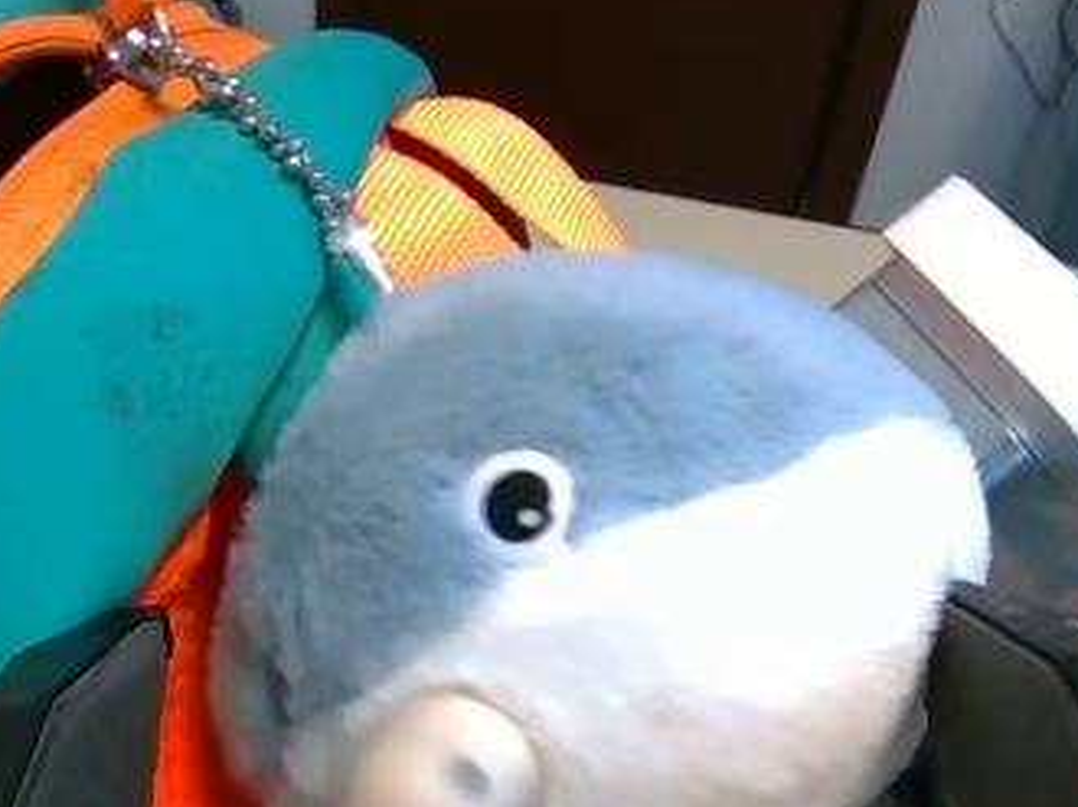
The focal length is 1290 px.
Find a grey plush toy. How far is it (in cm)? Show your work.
Pixel: (609, 537)
Edges: (267, 473), (903, 747)
Apparent span = √((903 − 267)² + (747 − 473)²) = 693 px
Actual span ≈ 6.6 cm
Depth = focal length × actual span ÷ apparent span = 1290 × 6.6 ÷ 693 = 12.3 cm
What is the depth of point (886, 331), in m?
0.187
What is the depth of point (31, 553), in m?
0.127
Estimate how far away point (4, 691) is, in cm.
10.0
